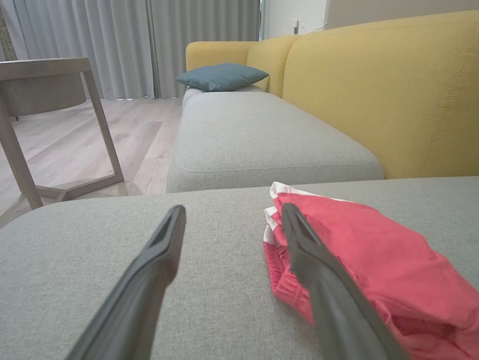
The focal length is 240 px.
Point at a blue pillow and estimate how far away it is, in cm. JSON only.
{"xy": [221, 76], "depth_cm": 155.5}
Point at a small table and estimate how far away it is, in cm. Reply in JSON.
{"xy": [12, 79], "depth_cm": 68.7}
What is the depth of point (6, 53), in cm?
240.3
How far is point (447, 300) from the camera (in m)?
0.156
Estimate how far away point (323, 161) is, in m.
0.601
